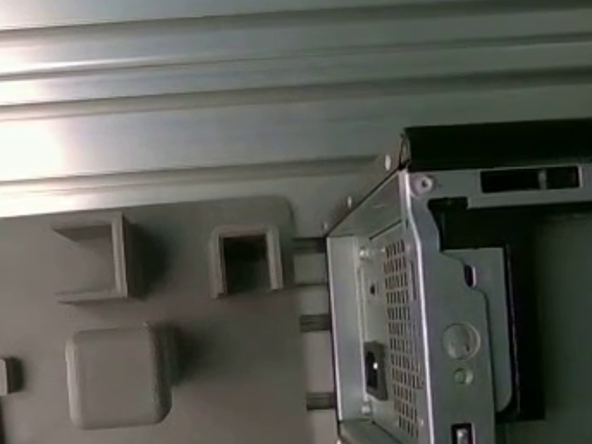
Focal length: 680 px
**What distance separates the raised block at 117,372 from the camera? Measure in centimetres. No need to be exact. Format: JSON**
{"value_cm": 20}

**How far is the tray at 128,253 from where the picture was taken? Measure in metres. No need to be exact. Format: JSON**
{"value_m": 0.31}

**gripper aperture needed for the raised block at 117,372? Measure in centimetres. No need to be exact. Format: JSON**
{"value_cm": 3}

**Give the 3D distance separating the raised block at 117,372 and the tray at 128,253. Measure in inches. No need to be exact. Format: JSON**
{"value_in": 5}

